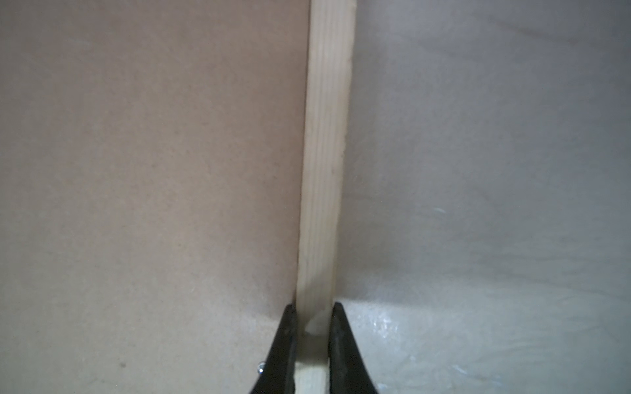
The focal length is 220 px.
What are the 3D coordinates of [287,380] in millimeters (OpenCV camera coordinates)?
(-7, 48, 61)

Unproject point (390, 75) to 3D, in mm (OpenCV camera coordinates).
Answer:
(31, -45, 89)

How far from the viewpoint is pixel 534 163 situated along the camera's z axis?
89 mm

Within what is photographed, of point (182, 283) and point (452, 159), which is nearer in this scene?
point (452, 159)

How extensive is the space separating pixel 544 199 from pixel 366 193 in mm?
72

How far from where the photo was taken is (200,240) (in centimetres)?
10.8

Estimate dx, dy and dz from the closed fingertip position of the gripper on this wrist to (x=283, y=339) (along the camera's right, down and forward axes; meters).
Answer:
(-0.008, -0.006, -0.021)

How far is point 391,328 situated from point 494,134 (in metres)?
0.091

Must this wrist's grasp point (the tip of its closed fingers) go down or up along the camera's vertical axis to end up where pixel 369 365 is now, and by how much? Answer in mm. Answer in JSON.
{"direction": "down", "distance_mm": 30}

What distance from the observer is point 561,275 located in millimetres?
94

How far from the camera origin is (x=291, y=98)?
0.094 metres

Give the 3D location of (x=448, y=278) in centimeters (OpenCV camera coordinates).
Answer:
(6.1, 3.5, 10.0)

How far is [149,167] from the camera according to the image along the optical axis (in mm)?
104

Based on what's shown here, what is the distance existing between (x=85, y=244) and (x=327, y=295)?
12.7 centimetres

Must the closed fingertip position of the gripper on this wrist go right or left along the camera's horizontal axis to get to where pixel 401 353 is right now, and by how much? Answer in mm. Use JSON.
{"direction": "right", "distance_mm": 45}

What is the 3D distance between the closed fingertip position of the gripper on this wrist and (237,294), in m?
0.041

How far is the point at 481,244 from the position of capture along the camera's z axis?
0.096 meters

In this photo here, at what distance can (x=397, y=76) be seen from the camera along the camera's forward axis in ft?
0.290

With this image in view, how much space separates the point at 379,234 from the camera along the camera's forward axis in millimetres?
100

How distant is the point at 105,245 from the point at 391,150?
14.7cm

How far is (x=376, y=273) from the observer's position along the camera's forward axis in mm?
103

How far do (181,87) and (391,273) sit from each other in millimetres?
122

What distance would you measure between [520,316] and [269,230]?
0.119m
